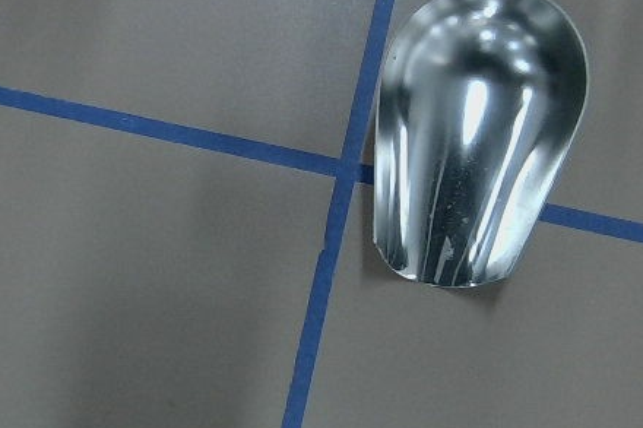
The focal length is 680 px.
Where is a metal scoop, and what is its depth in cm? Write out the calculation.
Location: (485, 72)
Endpoints: (385, 60), (586, 77)
Span in pixels = sqrt((586 - 385)**2 + (77 - 60)**2) = 202 px
Physical span ~ 9.2 cm
Distance from the camera = focal length * physical span / span in pixels = 680 * 9.2 / 202 = 31.0 cm
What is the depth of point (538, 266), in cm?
34.2
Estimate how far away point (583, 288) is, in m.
0.339
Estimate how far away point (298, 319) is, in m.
0.344
